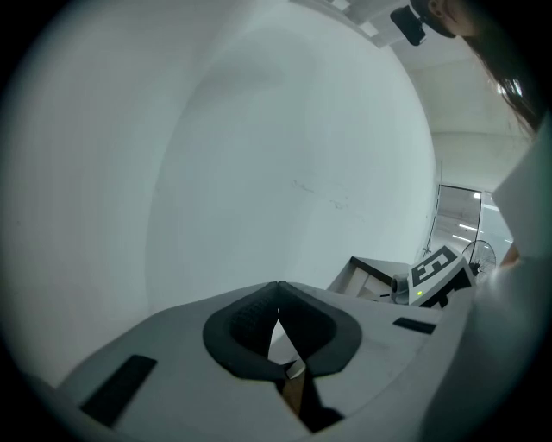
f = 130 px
What's nearer the camera in this picture, the point at (194, 240) or the point at (335, 160)? the point at (194, 240)
how far away is the point at (203, 118) from the camera in this shot
Measure in m. approximately 0.179 m
the point at (249, 211) or the point at (392, 196) nearer to camera the point at (249, 211)
How much deeper does the point at (367, 245) sit in the image than the point at (320, 167) (m)? approximately 0.163 m
How far is it from the point at (194, 240) over to the point at (249, 211) (m)? approximately 0.120 m
